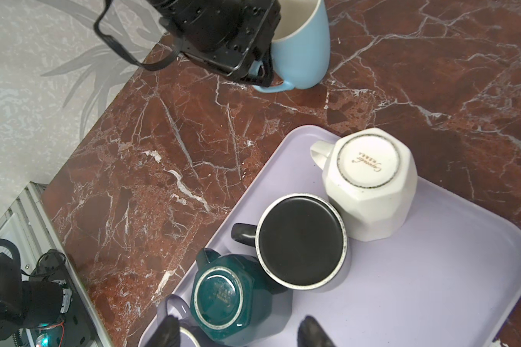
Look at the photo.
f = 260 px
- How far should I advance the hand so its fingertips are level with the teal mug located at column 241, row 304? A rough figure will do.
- 9 centimetres
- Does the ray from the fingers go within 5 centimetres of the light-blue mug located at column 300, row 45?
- no
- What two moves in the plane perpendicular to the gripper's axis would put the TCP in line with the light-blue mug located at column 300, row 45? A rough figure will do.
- 7 centimetres right, 8 centimetres up
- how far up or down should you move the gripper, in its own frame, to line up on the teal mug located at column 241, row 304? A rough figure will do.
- 9 centimetres down
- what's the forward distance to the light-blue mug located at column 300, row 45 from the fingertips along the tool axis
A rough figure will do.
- 24 centimetres
